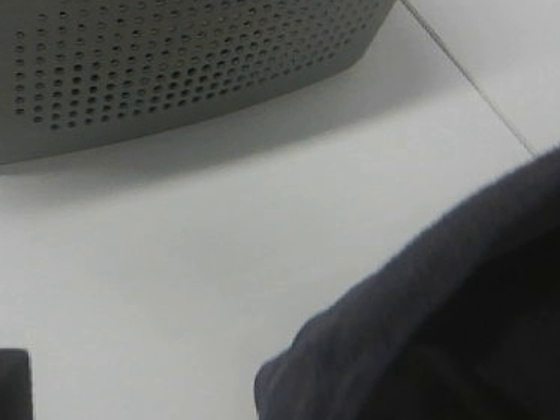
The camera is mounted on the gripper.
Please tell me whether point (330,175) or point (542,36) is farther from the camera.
Point (542,36).
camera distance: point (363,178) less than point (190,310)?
No.
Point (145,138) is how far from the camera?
Approximately 0.467 m.
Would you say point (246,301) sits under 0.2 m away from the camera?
No.
